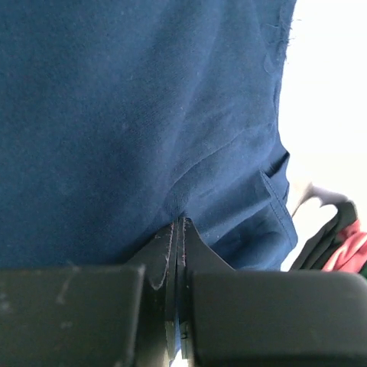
From the viewpoint, the spot at pixel (335, 247) is farther than the navy t-shirt @ (91, 115) by approximately 211 mm.
distance from the spot at pixel (104, 166) to the spot at pixel (335, 247) is roughly 283 mm
In the depth comparison of the spot at pixel (104, 166) and the spot at pixel (329, 50), the closer one is the spot at pixel (104, 166).
The estimated depth of the spot at pixel (55, 201) from the camera is 98 mm.
Taking depth into account, the spot at pixel (119, 126) and the navy t-shirt @ (91, 115) are 11 mm apart.
The spot at pixel (6, 26) is at a depth of 73 mm.
The spot at pixel (195, 18) lies at roughly 113 mm from the camera.
